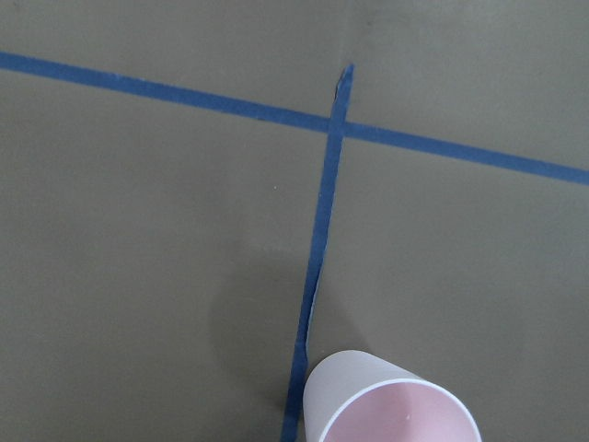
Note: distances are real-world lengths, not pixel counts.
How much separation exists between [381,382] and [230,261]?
0.362 feet

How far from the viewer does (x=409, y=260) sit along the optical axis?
10.58 inches

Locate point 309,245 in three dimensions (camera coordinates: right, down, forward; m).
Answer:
(0.009, 0.013, 0.260)

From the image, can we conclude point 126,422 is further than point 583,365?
No

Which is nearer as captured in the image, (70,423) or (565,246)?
(70,423)

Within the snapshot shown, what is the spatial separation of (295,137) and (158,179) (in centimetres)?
8.5

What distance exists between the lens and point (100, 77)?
9.63 inches

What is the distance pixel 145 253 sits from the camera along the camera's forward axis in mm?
247

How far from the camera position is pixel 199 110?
252 millimetres

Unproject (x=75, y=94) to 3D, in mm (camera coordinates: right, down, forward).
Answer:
(-125, -73, 243)

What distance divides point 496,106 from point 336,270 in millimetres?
150

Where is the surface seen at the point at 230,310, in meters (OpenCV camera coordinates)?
(-0.038, 0.052, 0.253)

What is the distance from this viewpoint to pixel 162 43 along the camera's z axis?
0.25 m

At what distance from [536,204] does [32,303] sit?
1.028ft

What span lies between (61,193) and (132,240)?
0.05 metres

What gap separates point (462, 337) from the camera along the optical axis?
0.895 feet

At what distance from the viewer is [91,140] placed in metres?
0.24

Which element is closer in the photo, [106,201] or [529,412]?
[106,201]

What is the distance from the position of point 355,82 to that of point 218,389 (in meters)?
0.20

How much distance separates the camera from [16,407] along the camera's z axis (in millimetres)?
235

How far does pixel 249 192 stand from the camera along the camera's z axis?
0.26 m
